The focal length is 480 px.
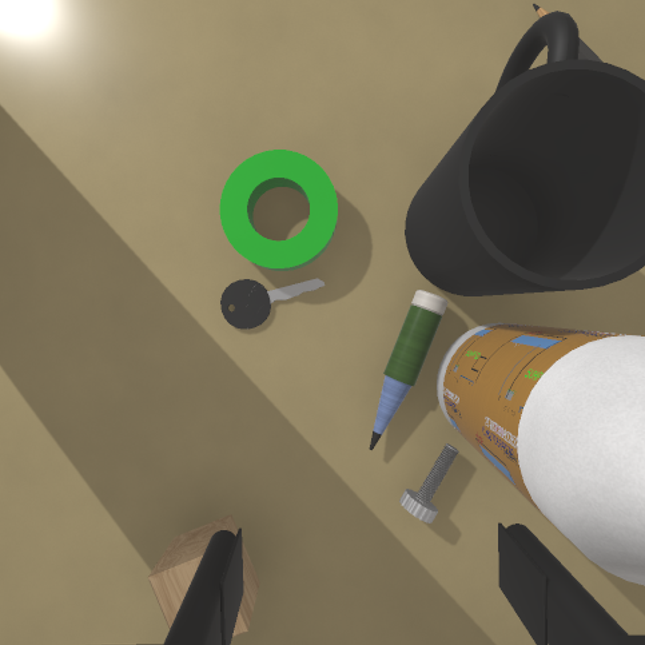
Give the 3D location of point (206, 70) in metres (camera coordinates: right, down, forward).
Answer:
(-0.064, -0.138, 0.257)

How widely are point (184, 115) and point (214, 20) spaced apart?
0.176 feet

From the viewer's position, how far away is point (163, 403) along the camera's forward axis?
0.864ft

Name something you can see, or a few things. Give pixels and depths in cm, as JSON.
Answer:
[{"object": "bolt", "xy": [429, 486], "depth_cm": 25.1}, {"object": "key", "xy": [258, 301], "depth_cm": 25.8}, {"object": "marker", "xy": [407, 355], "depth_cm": 24.4}, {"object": "bottle", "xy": [582, 436], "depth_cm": 12.4}, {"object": "mug", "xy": [552, 178], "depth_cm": 22.5}]

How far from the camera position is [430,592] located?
10.44 inches

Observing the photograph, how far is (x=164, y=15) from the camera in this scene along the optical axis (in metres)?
0.256

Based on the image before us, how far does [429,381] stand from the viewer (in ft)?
0.857

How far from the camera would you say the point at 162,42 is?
0.841ft

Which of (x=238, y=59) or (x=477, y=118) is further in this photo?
(x=238, y=59)

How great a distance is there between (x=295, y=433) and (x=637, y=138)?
200mm

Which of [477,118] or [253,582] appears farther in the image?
[253,582]

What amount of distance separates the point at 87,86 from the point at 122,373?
0.159 meters

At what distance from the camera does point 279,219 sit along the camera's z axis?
259 millimetres

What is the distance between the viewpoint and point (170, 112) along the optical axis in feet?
0.846

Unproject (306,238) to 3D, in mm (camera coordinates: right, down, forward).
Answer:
(-8, -43, 240)

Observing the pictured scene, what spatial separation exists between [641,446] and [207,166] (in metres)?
0.230

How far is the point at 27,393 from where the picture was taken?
264 mm
